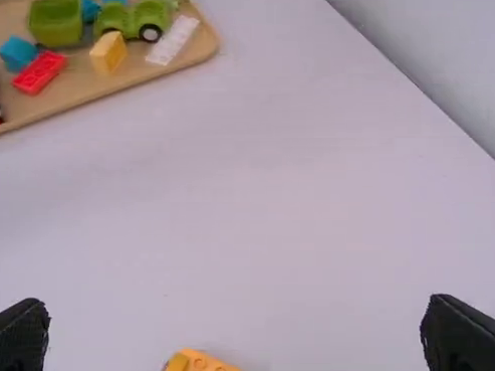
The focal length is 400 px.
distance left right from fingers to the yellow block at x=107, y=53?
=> Left 15.4 cm
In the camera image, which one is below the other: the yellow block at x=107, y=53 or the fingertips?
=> The fingertips
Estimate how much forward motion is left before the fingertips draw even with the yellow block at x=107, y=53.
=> 41.2 cm
